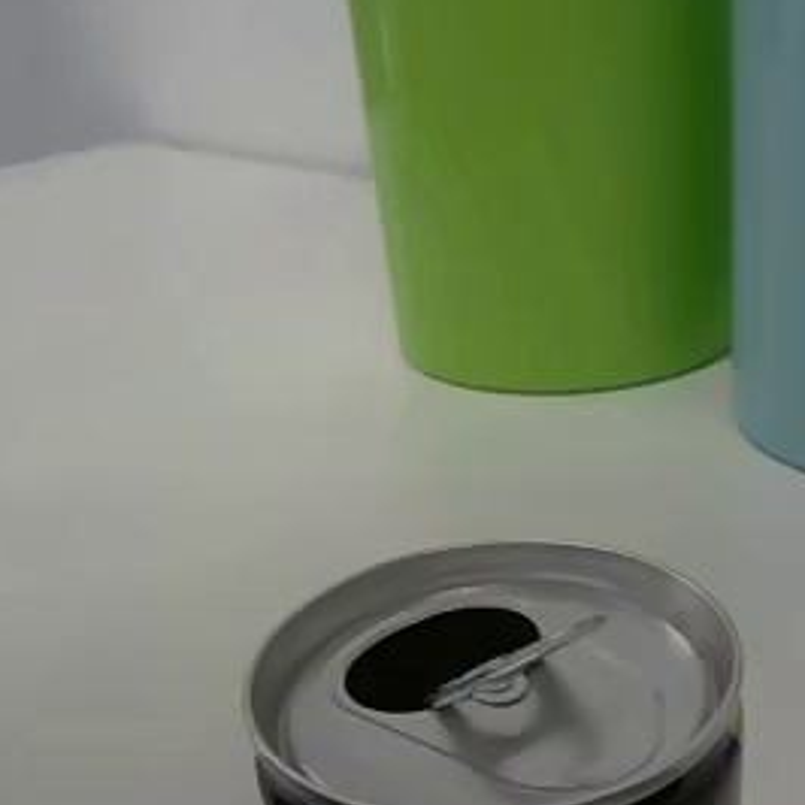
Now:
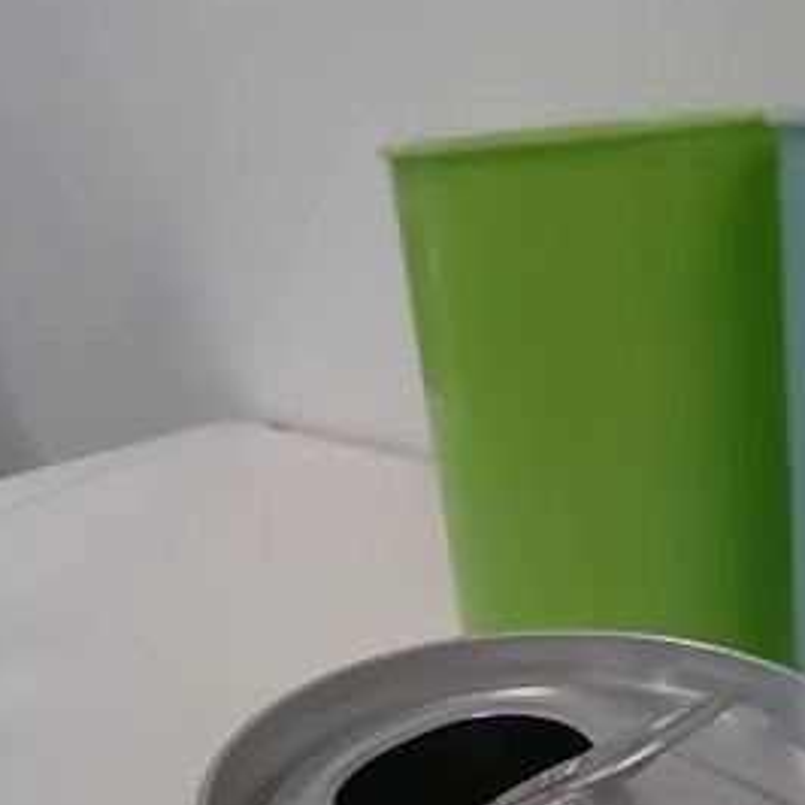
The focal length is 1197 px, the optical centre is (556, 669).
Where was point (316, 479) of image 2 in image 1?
[227, 196]
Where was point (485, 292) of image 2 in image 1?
out of view
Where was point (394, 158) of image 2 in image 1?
out of view
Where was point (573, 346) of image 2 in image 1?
out of view
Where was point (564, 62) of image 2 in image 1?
out of view
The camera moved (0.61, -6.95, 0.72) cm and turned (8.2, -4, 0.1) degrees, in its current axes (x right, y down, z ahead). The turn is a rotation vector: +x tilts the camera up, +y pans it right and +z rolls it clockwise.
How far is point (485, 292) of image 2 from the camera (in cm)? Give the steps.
In image 1: out of view, so can't triangulate
Depth ≈ 41.0 cm
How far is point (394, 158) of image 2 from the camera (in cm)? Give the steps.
In image 1: out of view, so can't triangulate
Depth ≈ 41.3 cm
